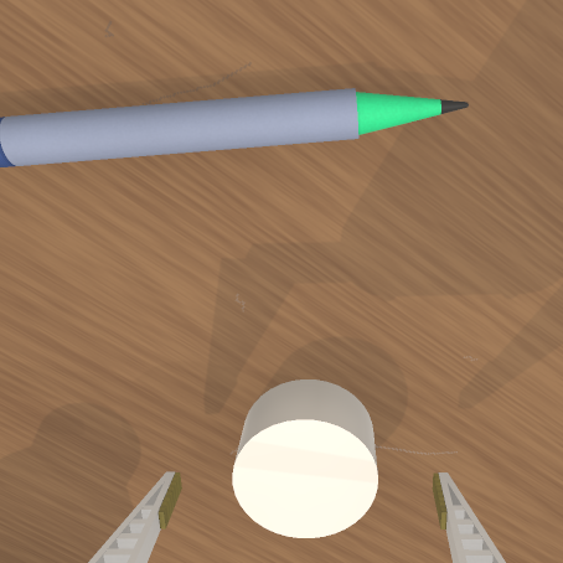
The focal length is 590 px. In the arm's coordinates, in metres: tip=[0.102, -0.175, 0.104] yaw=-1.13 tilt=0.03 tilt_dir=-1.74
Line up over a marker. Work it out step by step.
Marker: at (185, 127)
Where the gripper would land: (309, 438)
Gap right in the picture ≈ -0.030 m
Gap up in the picture ≈ 0.106 m
Picture right, in the arm's axes = (cos(yaw), sin(yaw)) = (cos(-1.13), sin(-1.13)) = (0.427, -0.904)
Picture up, in the arm's axes = (-sin(yaw), cos(yaw)) = (0.904, 0.427)
Move = gap right × picture right + gap up × picture up = -0.030 × (0.427, -0.904) + 0.106 × (0.904, 0.427) = (0.083, 0.072) m
Goal = tip + move = (0.102, -0.175) + (0.083, 0.072) = (0.185, -0.103) m
Length of the move = √(0.083² + 0.072²) = 0.110 m
Lined up already (within 0.02 m)? 0.110 ≥ 0.02, so no
